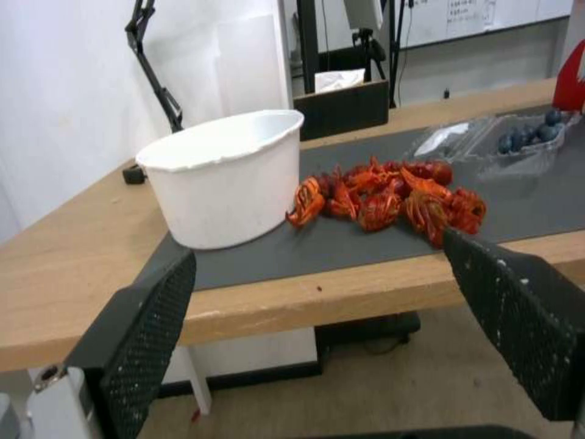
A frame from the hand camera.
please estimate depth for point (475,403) approx. 1014mm
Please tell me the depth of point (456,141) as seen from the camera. approx. 458mm
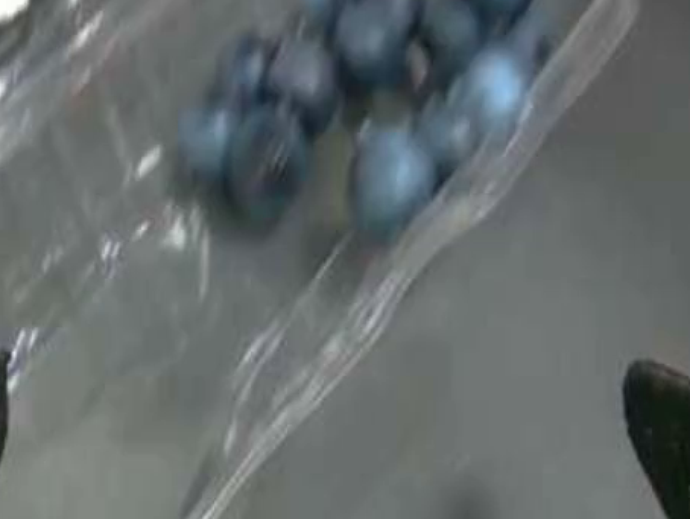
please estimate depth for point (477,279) approx. 192mm
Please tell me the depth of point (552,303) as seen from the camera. approx. 190mm
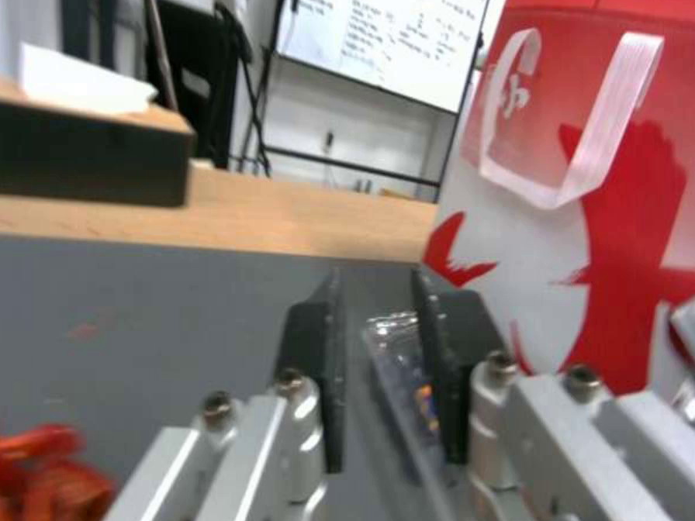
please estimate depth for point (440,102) approx. 2979mm
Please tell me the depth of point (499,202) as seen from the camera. approx. 389mm
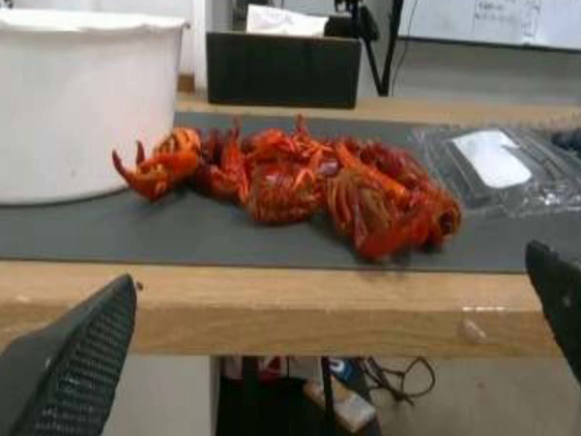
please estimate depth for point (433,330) approx. 230mm
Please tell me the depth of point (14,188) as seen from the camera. approx. 296mm
